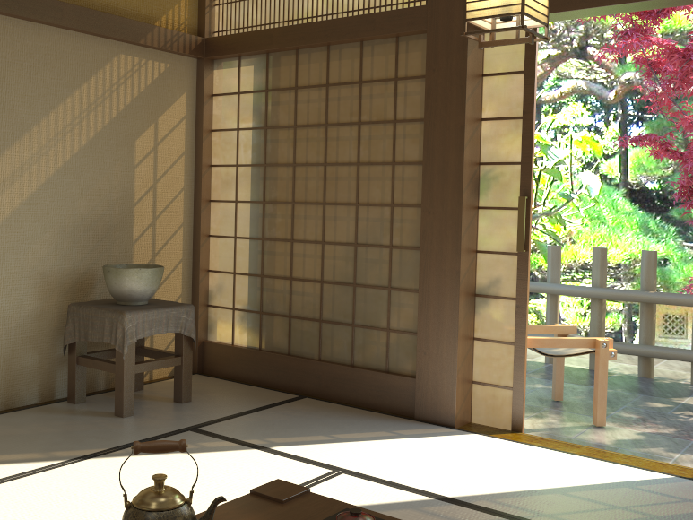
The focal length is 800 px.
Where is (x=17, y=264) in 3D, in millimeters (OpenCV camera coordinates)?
(-1893, 23, 4517)

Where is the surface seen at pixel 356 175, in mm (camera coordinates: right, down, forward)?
(60, -524, 4898)

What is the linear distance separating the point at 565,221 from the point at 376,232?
231 inches

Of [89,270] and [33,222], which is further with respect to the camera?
[89,270]

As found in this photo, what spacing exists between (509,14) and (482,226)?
2008mm

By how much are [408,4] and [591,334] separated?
351 cm

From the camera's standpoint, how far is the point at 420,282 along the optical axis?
4557 millimetres

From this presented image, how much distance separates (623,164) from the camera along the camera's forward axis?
9841 millimetres

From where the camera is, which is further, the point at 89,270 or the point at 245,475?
the point at 89,270

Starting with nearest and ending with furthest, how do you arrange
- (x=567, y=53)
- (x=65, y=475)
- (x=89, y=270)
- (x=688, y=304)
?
(x=65, y=475) < (x=89, y=270) < (x=688, y=304) < (x=567, y=53)

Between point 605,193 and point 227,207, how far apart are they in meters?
5.97

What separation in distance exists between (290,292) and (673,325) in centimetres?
625

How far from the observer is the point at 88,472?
11.5 feet

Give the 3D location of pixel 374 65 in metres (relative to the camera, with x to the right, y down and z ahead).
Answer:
(0.17, -1.18, 4.79)

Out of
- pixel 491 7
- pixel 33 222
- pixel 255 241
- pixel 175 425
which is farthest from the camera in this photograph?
pixel 255 241

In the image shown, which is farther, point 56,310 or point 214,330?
point 214,330

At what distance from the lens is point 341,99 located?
495cm

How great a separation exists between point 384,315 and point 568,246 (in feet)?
19.3

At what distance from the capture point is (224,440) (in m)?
4.05

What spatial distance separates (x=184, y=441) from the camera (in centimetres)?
190

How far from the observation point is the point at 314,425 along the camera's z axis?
440 centimetres

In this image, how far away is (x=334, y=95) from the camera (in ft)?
16.3

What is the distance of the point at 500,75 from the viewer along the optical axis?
4.44 m
